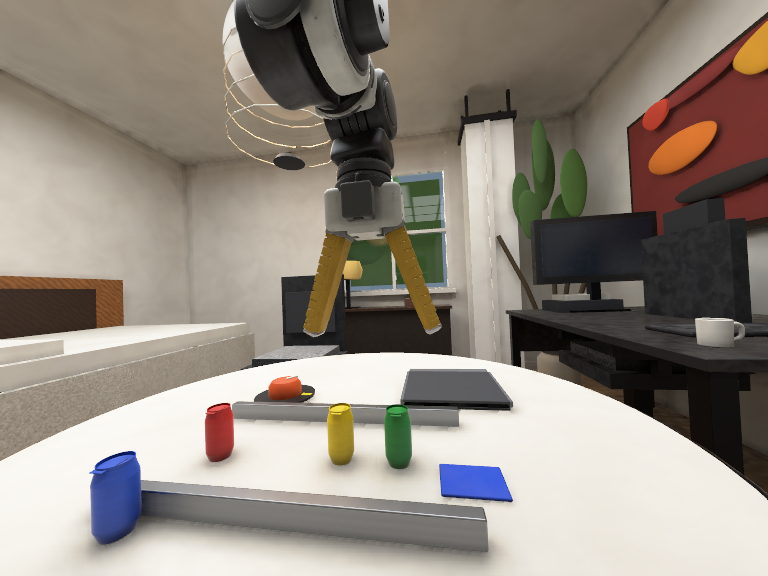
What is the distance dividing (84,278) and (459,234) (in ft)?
13.054

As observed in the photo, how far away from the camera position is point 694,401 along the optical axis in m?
0.698

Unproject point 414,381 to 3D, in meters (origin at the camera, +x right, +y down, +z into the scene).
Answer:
(0.071, 0.219, 0.637)

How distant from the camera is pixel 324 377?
0.755m

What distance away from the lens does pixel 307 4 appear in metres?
0.184

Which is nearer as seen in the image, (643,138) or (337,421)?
(337,421)

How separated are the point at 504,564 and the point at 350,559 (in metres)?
0.129

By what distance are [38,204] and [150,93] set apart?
1.394m

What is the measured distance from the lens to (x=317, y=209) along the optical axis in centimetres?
360.2

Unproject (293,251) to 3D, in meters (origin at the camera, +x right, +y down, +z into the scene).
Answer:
(-1.212, -0.489, 3.649)

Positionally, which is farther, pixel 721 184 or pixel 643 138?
pixel 643 138

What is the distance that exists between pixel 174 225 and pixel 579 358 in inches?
183.65

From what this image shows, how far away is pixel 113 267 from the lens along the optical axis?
2.961 m

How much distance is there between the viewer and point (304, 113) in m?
1.876

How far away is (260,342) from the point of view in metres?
3.710

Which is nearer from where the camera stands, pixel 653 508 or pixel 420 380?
pixel 653 508

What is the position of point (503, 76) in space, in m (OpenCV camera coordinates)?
(1.104, -1.954, 2.517)

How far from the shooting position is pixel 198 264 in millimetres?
3875

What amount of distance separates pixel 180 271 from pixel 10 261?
5.101ft

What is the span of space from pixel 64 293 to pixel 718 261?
14.846ft

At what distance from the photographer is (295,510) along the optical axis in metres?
0.263

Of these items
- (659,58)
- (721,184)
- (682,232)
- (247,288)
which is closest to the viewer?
(682,232)

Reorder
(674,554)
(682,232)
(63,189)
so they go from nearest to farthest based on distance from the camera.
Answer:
(674,554) → (682,232) → (63,189)
